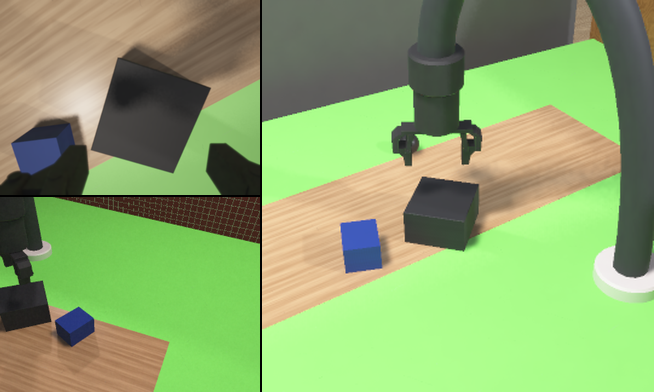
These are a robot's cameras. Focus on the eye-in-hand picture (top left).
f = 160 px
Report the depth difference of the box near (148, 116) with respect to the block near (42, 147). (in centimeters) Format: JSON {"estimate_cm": -2.2}
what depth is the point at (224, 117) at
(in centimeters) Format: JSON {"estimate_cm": 19.6}
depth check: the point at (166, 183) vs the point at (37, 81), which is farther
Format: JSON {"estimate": "point at (166, 183)"}
